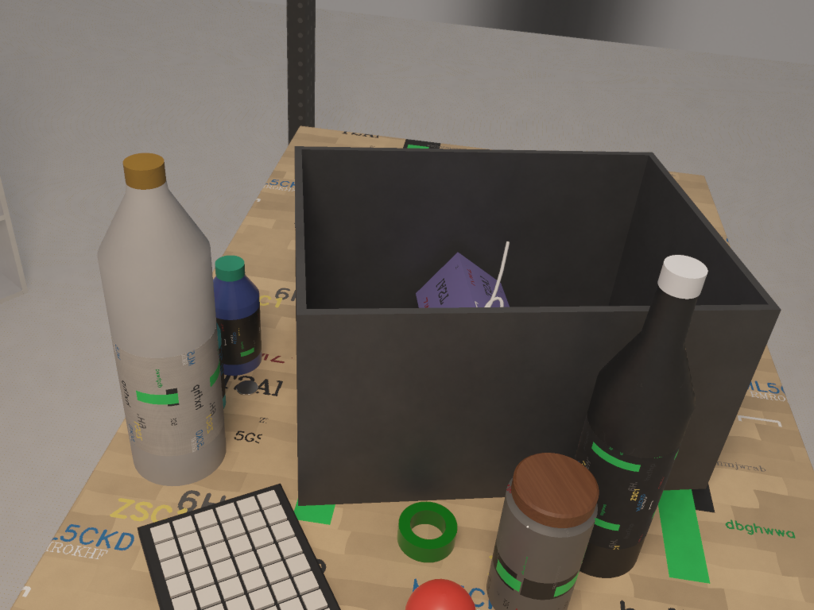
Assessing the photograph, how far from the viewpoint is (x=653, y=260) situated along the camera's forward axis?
0.905m

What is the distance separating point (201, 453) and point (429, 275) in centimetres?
35.5

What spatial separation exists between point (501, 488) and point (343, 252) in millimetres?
332

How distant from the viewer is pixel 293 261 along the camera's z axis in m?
1.086

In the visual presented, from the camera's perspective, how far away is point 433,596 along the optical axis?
62.3cm

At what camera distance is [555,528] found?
0.596 m

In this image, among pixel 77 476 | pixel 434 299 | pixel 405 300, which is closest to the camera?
pixel 434 299

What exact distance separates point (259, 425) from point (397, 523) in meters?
0.184

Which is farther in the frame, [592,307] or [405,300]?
[405,300]

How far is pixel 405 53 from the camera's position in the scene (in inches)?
176.29

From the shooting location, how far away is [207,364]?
2.322 feet

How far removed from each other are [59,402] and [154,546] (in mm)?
1570

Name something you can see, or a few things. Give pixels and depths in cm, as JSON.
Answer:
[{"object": "coin", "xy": [247, 388], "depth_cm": 87.6}]

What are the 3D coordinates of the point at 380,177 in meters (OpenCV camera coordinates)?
(-0.029, -0.139, 0.891)

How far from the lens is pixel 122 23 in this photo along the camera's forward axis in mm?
4541

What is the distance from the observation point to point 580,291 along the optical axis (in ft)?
3.334

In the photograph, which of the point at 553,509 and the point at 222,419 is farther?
the point at 222,419

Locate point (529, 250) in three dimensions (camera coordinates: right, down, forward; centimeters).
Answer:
(14.6, -6.5, 97.1)
